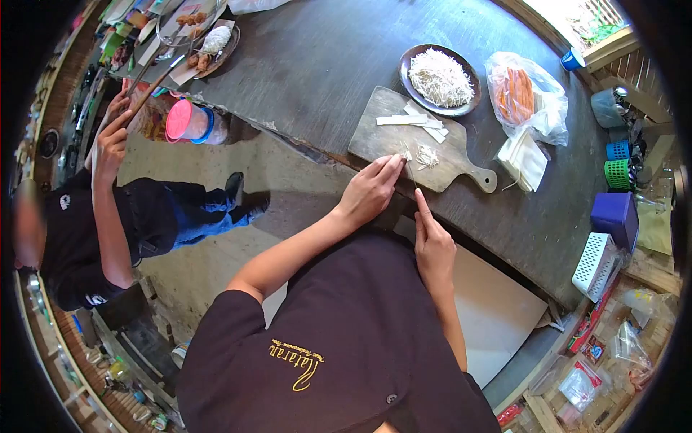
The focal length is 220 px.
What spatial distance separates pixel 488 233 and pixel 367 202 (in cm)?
29.1

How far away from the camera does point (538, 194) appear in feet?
1.324

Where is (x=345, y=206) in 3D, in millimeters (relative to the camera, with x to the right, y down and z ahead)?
(-7, -30, 412)

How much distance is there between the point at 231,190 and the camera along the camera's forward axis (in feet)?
4.589

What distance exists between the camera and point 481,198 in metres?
0.419

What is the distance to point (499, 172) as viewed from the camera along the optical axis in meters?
0.409

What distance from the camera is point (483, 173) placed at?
0.400 m

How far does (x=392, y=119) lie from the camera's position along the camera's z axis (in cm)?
40.0

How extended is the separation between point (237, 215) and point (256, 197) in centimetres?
17.8

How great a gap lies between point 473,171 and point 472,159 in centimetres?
3.6

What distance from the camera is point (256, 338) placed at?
0.222 m

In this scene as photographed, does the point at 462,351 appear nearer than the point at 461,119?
Yes

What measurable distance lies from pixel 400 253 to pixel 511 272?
438mm

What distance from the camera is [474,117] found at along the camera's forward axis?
0.396 meters

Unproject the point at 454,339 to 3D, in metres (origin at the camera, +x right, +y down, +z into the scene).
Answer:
(0.193, 0.216, 0.335)

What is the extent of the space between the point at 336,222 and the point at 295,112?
250 mm

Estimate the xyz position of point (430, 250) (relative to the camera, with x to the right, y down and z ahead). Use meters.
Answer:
(0.135, 0.047, 0.351)

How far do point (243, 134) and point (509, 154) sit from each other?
1.576 meters

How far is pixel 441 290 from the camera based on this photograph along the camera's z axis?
34.8 centimetres
